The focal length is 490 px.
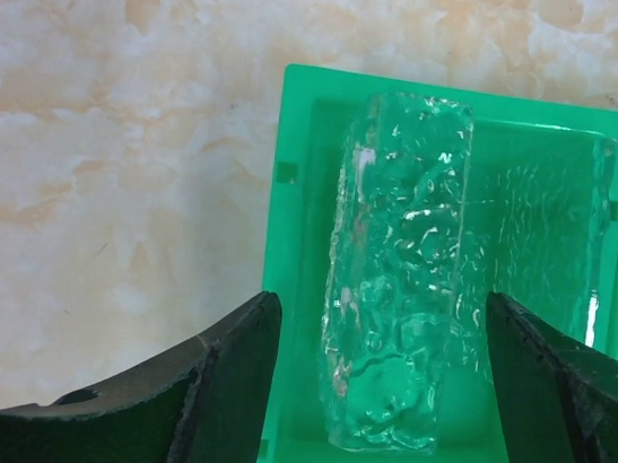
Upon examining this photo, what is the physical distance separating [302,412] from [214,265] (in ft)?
0.261

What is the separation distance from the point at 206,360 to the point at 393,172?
72 millimetres

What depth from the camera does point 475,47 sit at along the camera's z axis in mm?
233

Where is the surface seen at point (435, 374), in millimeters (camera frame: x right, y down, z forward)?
(36, 41, 135)

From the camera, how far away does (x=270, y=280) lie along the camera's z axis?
159mm

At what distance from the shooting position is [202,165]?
23.8cm

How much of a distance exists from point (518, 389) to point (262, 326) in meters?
0.065

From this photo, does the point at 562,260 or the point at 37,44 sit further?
the point at 37,44

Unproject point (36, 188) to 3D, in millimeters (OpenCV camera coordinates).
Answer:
(-121, -19, 240)

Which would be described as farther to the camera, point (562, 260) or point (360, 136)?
point (562, 260)

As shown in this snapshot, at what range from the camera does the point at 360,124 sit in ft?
0.457

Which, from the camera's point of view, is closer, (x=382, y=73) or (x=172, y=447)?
(x=172, y=447)

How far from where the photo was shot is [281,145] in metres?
0.158

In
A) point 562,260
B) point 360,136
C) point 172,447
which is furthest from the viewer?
point 562,260

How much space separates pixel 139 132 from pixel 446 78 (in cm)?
14.7

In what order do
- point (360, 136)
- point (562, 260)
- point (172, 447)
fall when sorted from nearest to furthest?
point (172, 447), point (360, 136), point (562, 260)

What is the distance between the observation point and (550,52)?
231 millimetres

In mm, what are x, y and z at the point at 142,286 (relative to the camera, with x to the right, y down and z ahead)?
(-76, 26, 239)

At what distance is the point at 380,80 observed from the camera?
158mm

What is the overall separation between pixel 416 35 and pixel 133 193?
153mm

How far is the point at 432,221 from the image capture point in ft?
0.445

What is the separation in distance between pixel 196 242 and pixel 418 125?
136 millimetres

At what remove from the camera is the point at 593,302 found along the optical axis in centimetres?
15.3
